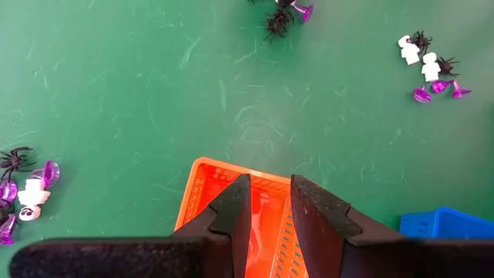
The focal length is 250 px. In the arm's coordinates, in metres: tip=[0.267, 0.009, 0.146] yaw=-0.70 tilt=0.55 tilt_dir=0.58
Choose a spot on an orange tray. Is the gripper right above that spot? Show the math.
Orange tray: pixel (275, 261)
Where the gripper would land: (234, 185)
Error right in the image ≈ 0.041 m
Error up in the image ≈ -0.075 m
Image right, in the arm's axes = (cos(yaw), sin(yaw)) = (cos(-0.70), sin(-0.70)) = (0.765, -0.644)
Image up, in the arm's axes = (-sin(yaw), cos(yaw)) = (0.644, 0.765)
Move = error right × image right + error up × image up = 0.041 × (0.765, -0.644) + (-0.075) × (0.644, 0.765) = (-0.017, -0.084) m
New position = tip + move = (0.267, 0.009) + (-0.017, -0.084) = (0.250, -0.075) m
Length of the move = √((-0.017)² + (-0.084)²) = 0.086 m
Lined up (within 0.02 m)? 0.086 ≥ 0.02, so no
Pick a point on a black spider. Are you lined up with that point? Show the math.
Black spider: pixel (14, 161)
Where the gripper would land: (234, 185)
Error right in the image ≈ -0.200 m
Error up in the image ≈ 0.021 m
Image right, in the arm's axes = (cos(yaw), sin(yaw)) = (cos(-0.70), sin(-0.70)) = (0.765, -0.644)
Image up, in the arm's axes = (-sin(yaw), cos(yaw)) = (0.644, 0.765)
Move = error right × image right + error up × image up = -0.200 × (0.765, -0.644) + 0.021 × (0.644, 0.765) = (-0.139, 0.145) m
New position = tip + move = (0.267, 0.009) + (-0.139, 0.145) = (0.128, 0.154) m
Length of the move = √((-0.139)² + 0.145²) = 0.201 m
Lined up (within 0.02 m)? 0.201 ≥ 0.02, so no
